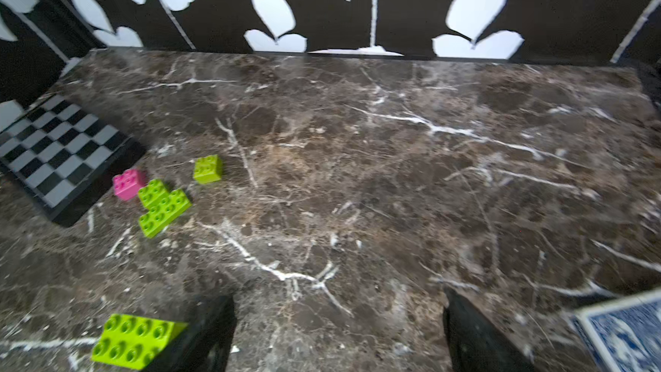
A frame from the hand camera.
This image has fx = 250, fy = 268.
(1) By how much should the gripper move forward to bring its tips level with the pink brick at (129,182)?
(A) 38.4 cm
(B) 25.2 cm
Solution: (B) 25.2 cm
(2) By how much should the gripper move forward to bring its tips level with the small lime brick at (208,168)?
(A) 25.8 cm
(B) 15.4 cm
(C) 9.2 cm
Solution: (A) 25.8 cm
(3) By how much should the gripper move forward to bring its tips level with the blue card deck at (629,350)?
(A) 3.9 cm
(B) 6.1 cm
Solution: (B) 6.1 cm
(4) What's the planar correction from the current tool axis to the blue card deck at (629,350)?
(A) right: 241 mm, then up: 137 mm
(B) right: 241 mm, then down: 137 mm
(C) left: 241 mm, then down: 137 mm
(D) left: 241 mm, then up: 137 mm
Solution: (B) right: 241 mm, then down: 137 mm
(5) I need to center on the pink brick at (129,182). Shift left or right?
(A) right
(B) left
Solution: (B) left
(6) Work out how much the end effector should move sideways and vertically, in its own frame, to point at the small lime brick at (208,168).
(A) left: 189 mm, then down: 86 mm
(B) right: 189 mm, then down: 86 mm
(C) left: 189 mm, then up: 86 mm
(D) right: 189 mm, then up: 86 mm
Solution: (A) left: 189 mm, then down: 86 mm
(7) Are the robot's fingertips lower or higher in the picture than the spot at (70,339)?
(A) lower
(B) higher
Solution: (B) higher
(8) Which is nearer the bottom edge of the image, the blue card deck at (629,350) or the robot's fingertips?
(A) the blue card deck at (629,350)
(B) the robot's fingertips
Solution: (A) the blue card deck at (629,350)
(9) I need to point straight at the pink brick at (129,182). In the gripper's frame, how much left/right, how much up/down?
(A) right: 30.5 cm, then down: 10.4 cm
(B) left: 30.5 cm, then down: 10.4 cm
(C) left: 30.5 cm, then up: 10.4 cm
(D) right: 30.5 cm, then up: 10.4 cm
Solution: (B) left: 30.5 cm, then down: 10.4 cm
